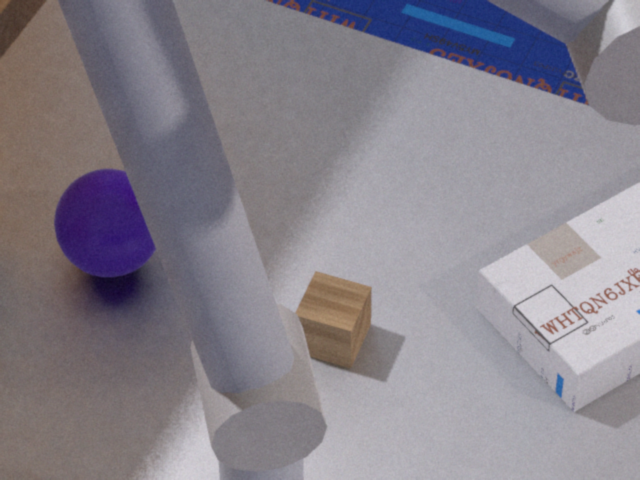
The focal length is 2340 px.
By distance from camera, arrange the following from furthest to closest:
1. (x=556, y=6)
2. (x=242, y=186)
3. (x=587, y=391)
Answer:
(x=242, y=186), (x=587, y=391), (x=556, y=6)

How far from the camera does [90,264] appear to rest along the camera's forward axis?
1418 mm

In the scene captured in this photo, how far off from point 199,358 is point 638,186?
0.381m

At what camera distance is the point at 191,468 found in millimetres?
1360

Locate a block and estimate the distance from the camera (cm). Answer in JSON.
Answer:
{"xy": [335, 318], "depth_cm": 138.5}

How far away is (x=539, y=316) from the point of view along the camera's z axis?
1.384 metres

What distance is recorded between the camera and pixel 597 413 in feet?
4.539

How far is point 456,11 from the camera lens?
2733 mm

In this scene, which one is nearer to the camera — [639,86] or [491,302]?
[639,86]

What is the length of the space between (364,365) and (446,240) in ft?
0.365

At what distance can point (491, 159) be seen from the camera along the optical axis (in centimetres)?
151.5

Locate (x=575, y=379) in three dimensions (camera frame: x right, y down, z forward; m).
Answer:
(0.149, 0.081, 1.362)

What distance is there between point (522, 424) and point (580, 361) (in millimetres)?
53

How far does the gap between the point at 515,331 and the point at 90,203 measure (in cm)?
26.6

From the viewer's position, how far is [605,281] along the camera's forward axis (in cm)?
140.1

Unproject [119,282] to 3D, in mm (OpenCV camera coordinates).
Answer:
(-124, 26, 1450)

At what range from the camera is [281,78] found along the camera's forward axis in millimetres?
1563

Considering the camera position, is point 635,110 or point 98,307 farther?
point 98,307
